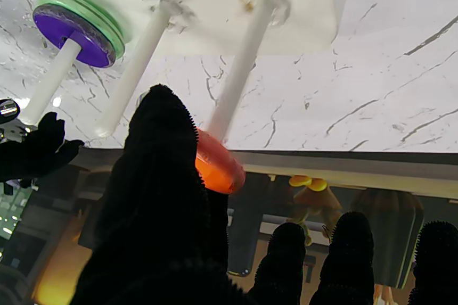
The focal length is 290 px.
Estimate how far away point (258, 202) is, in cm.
73.0
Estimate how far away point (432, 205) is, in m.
0.553
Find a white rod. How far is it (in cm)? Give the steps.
Pixel: (53, 77)
Endpoints: (24, 122), (73, 41)
Size in the image = √((73 − 24)² + (122 − 41)²) = 95 px
True size ≈ 6.4 cm
Depth = focal length × true size / size in the image = 290 × 6.4 / 95 = 19.5 cm
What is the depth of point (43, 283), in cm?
97.6
